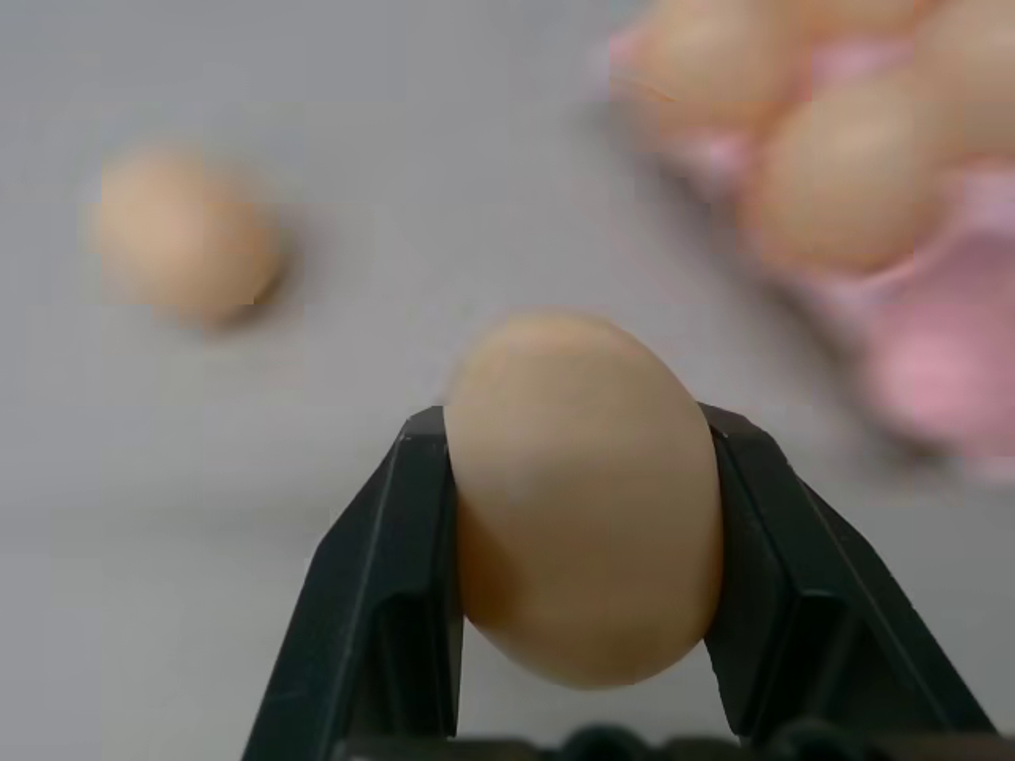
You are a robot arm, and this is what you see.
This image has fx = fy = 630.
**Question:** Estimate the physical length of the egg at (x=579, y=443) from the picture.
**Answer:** My estimate is 4.5 cm.

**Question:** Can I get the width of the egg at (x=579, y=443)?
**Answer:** roughly 3.0 cm

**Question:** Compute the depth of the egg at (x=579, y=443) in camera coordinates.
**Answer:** I'd say 7.0 cm.

